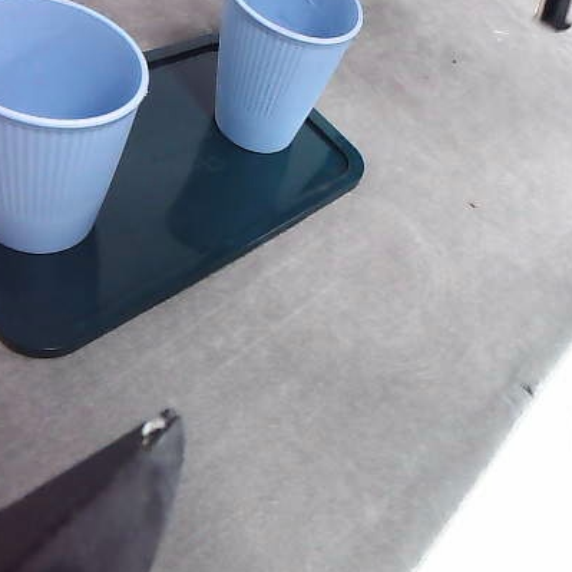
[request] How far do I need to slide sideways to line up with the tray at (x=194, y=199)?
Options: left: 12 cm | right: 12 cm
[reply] left: 12 cm
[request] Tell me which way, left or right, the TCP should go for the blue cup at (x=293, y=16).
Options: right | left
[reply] left
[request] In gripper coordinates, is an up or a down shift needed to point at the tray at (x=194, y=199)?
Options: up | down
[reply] down
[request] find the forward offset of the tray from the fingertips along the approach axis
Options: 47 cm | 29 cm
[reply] 29 cm
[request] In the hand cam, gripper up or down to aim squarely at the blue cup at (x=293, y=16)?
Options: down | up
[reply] up
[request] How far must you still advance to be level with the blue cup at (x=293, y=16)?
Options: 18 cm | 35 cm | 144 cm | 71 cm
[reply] 35 cm
